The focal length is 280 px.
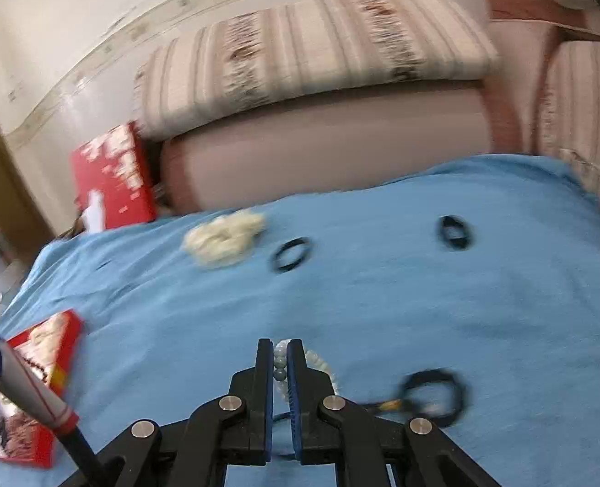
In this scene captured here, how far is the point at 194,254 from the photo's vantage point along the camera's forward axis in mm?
380

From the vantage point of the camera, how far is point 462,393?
6.76 inches

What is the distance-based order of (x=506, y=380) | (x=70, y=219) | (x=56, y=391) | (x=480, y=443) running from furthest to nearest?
(x=70, y=219) > (x=56, y=391) > (x=506, y=380) > (x=480, y=443)

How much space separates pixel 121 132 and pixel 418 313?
2.061 feet

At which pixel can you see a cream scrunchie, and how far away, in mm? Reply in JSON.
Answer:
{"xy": [225, 235], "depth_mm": 393}

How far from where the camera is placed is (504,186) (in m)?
0.378

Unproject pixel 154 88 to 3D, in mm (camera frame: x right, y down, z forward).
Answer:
(-291, -337, 468)

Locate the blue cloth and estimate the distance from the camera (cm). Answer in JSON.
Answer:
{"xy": [509, 302], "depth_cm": 21.8}

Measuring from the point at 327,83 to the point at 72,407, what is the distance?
23.85 inches

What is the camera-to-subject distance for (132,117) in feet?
1.595

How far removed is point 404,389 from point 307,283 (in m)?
0.159

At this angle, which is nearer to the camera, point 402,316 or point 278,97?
point 402,316

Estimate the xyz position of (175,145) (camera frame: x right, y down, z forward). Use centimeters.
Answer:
(-27.1, -22.6, 55.5)

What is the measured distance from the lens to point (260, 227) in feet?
1.343

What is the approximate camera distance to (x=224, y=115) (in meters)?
0.479

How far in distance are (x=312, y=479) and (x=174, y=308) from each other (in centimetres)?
26.1

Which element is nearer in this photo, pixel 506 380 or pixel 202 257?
pixel 506 380

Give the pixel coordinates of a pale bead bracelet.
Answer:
(281, 361)

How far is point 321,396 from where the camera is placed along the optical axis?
8.0 centimetres

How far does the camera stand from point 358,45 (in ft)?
1.282
